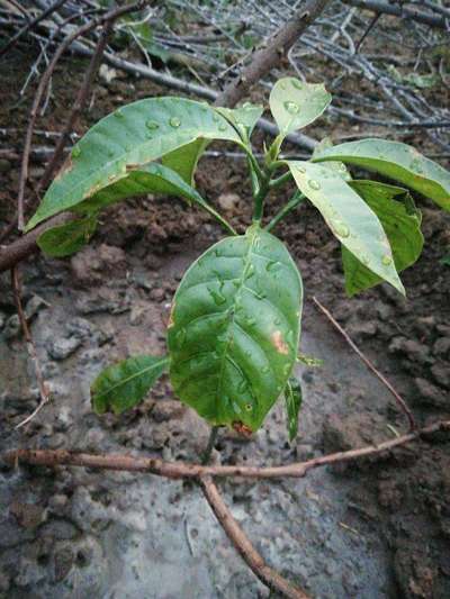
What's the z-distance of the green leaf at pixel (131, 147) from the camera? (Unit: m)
0.335
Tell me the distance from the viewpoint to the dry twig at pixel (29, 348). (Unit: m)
0.454
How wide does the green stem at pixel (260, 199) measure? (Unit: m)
0.006
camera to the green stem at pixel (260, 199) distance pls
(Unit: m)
0.385
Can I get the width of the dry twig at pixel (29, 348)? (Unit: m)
0.006
